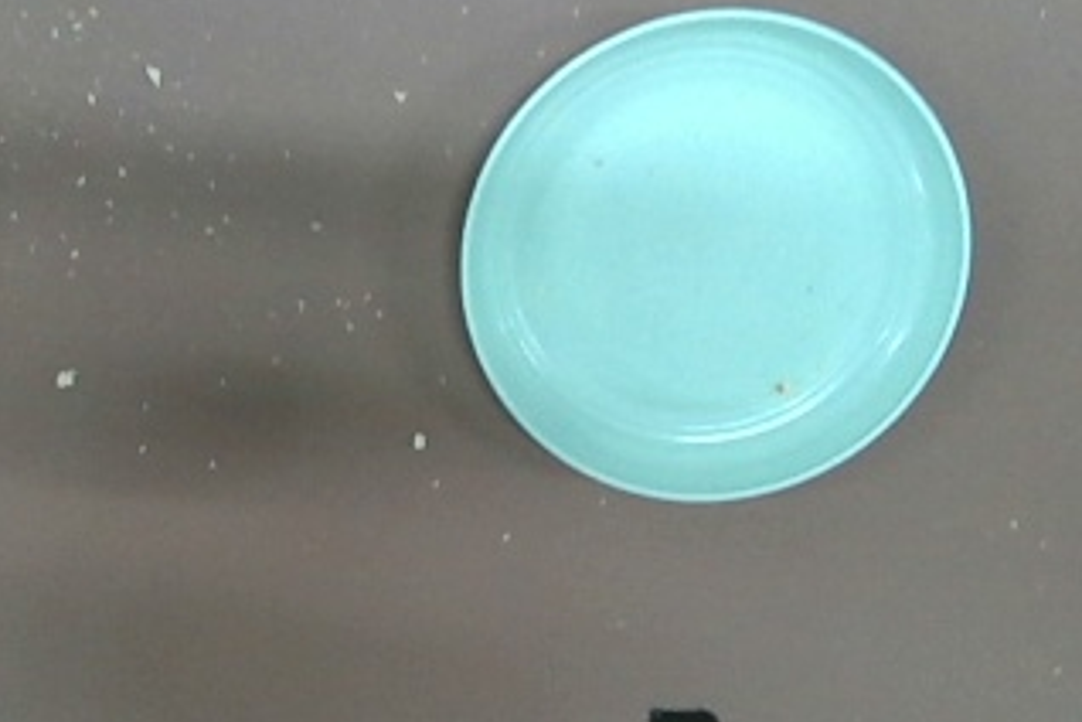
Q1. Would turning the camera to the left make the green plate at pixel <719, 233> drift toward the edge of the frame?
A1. yes

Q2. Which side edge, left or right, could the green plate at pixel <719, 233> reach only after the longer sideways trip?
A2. left

